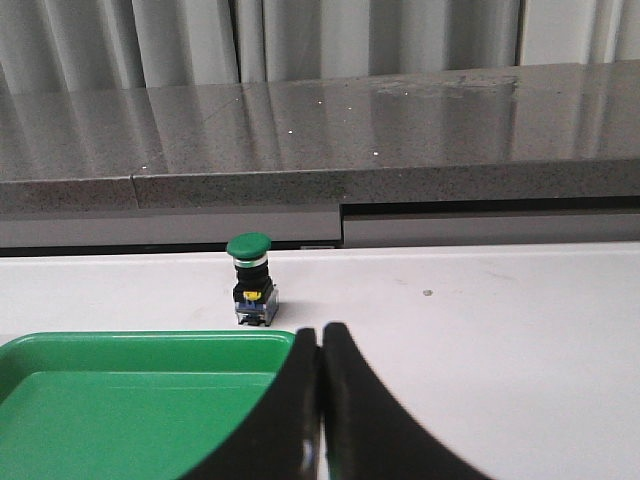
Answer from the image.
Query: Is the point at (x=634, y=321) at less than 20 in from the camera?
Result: yes
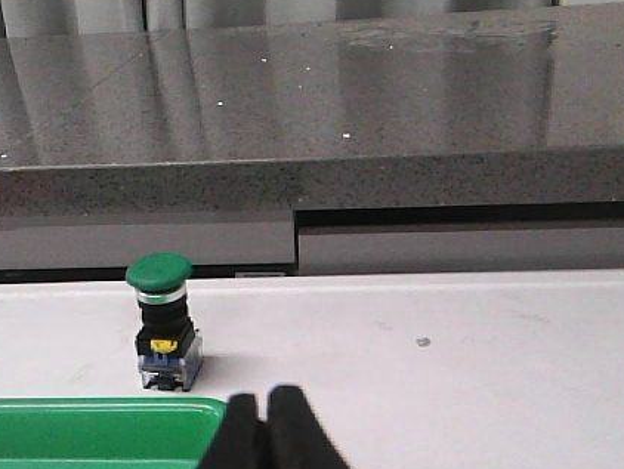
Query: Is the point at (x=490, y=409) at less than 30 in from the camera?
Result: yes
